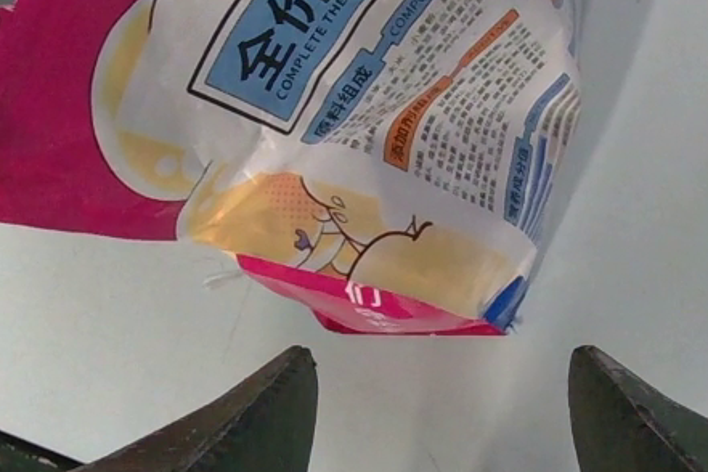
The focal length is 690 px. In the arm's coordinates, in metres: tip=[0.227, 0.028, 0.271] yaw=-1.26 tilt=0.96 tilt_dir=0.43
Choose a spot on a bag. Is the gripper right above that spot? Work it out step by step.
Bag: at (268, 77)
Where the gripper would land: (520, 333)
Gap right in the image ~ -0.048 m
Gap up in the image ~ 0.071 m
Image right, in the arm's axes = (cos(yaw), sin(yaw)) = (cos(-1.26), sin(-1.26)) = (0.306, -0.952)
Image up, in the arm's axes = (-sin(yaw), cos(yaw)) = (0.952, 0.306)
Move = gap right * image right + gap up * image up = -0.048 * (0.306, -0.952) + 0.071 * (0.952, 0.306) = (0.053, 0.067) m
Target = tip + move = (0.227, 0.028) + (0.053, 0.067) = (0.280, 0.095) m
Distance to move = sqrt(0.053**2 + 0.067**2) = 0.085 m
Lined up (within 0.02 m)? 0.085 >= 0.02, so no
